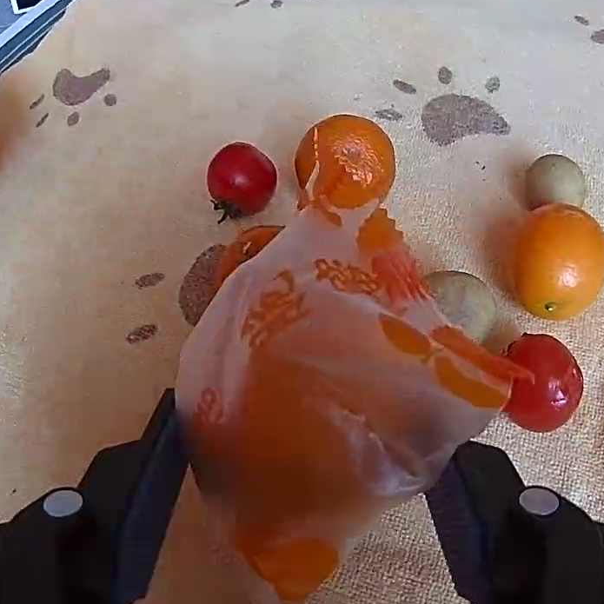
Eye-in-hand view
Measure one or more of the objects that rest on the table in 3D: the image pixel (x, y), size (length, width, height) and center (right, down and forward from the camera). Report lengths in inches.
- red tomato: [544, 403]; [1.0, 0.9, 0.9]; [2.9, 1.1, 6.1] in
- red tomato: [242, 180]; [1.1, 0.8, 1.0]; [-0.9, -1.9, 8.5] in

